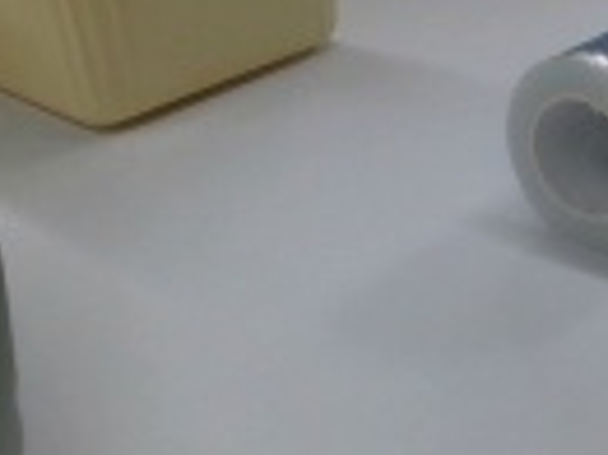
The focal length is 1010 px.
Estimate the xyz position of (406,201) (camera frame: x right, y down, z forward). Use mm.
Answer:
(34, -8, 331)

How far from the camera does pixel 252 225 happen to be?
0.331m

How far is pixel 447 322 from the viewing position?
0.269 m

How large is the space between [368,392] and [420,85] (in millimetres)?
198

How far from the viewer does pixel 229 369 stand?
265mm

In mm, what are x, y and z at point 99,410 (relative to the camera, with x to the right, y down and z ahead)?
(-50, 45, 256)

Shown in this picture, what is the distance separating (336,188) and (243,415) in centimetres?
11.7

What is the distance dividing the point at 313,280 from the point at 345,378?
4.8cm

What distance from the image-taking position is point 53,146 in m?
0.405

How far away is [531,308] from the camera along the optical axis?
0.270 m

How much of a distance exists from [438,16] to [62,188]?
215mm

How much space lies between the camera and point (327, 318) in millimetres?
278

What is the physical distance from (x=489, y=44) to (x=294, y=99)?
9.9 centimetres

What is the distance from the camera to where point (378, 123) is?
1.272 ft

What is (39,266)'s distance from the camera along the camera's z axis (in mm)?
324

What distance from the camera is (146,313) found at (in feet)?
0.961

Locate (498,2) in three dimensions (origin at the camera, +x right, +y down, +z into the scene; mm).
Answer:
(100, -115, 503)
